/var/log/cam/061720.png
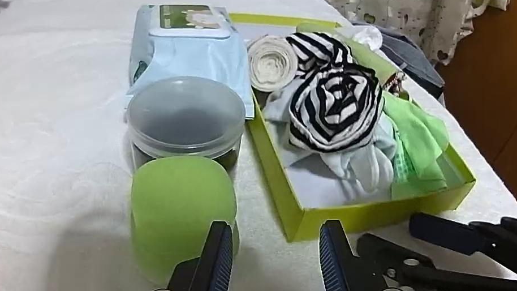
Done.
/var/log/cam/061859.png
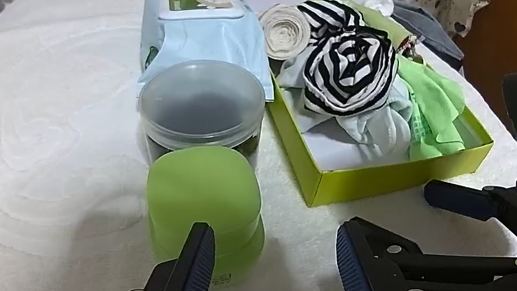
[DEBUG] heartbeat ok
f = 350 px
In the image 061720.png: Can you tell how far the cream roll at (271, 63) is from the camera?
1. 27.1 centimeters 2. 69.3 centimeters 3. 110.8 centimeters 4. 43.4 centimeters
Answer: 1
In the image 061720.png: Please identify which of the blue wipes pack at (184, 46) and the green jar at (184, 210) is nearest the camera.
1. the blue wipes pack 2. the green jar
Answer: 2
